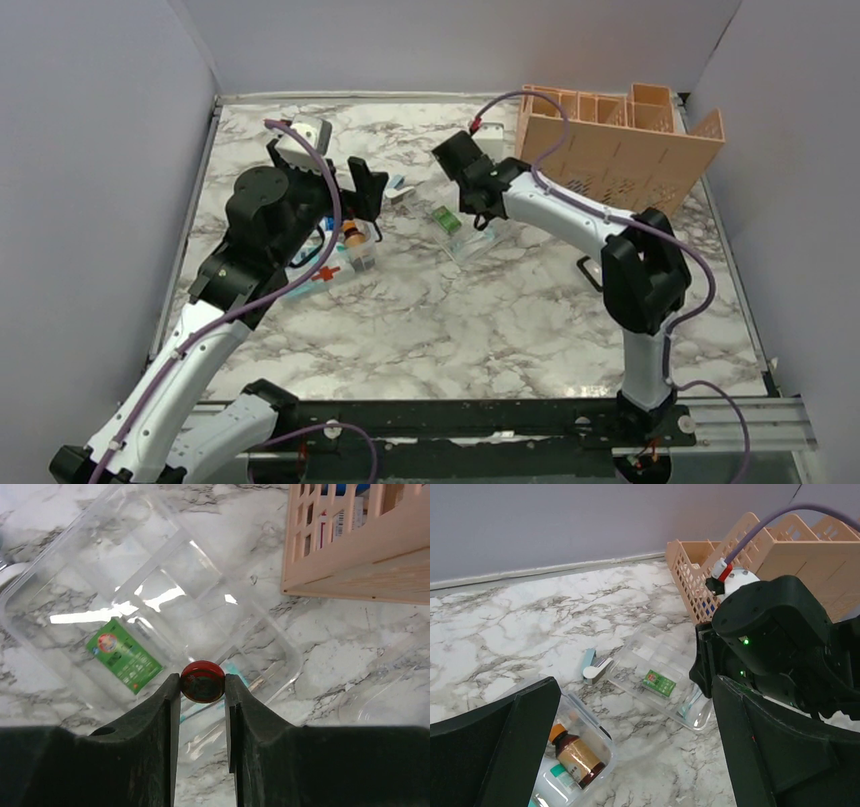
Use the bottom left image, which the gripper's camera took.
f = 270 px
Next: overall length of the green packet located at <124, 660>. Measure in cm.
5.5
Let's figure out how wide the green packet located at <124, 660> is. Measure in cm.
3.0
